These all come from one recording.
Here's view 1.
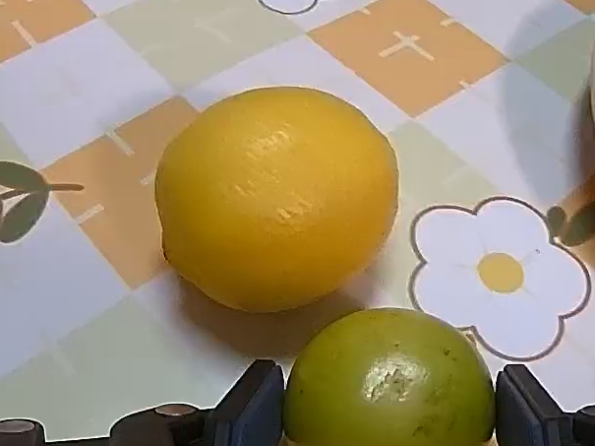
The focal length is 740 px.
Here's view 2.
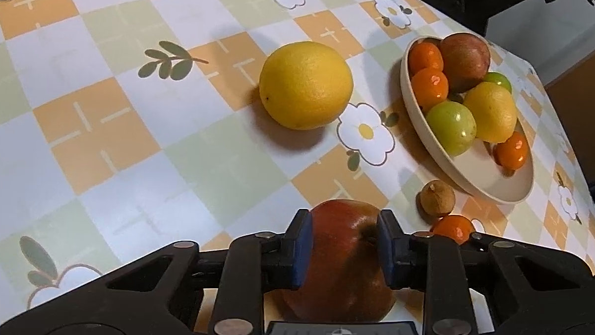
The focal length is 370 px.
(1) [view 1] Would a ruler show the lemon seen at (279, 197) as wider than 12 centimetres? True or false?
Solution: false
